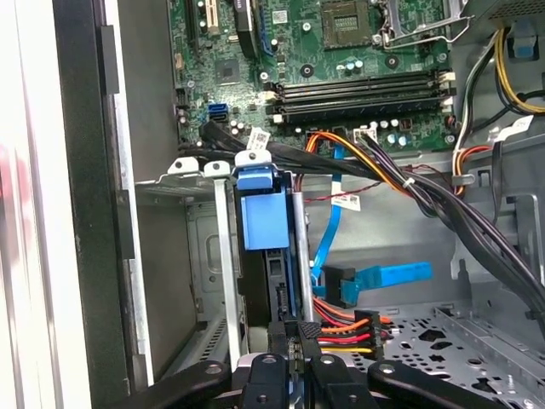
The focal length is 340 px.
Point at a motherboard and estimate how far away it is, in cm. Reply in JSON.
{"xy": [288, 68], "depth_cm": 30.0}
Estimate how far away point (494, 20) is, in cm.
26.5
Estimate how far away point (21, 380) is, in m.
0.33
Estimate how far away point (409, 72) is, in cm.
28.6
